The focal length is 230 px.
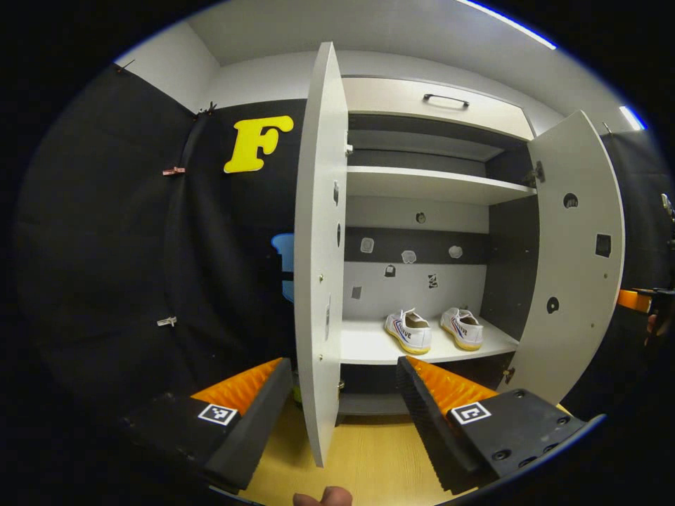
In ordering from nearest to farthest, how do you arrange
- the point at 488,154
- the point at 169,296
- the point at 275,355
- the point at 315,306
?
the point at 315,306
the point at 488,154
the point at 169,296
the point at 275,355

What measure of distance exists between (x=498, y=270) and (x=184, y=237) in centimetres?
115.8

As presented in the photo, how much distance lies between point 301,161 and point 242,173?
0.809 m

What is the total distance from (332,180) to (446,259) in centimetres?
57.7

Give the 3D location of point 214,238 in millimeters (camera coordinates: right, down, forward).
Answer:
(-494, -66, 803)

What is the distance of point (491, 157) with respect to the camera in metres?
0.560

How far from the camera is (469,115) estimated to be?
382 mm

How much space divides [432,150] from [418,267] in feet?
1.466

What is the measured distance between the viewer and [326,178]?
22.0 cm

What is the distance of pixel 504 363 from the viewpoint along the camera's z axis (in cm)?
40.5

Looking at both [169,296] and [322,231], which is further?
[169,296]

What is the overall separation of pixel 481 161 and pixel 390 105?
45.0 cm

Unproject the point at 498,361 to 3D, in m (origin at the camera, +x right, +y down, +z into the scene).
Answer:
(0.452, 0.348, 0.441)

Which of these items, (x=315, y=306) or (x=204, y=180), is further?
(x=204, y=180)

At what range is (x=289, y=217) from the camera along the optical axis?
0.840 meters

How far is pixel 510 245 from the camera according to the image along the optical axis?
0.500 m

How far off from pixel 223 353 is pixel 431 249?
0.963m

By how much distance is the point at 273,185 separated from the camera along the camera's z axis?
835 millimetres

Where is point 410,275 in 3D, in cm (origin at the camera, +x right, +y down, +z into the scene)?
(23.9, 8.2, 70.1)

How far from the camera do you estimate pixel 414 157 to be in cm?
67.8

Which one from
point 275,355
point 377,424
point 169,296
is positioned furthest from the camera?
point 275,355

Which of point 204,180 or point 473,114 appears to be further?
point 204,180

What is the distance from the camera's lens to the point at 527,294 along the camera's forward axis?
0.399 m
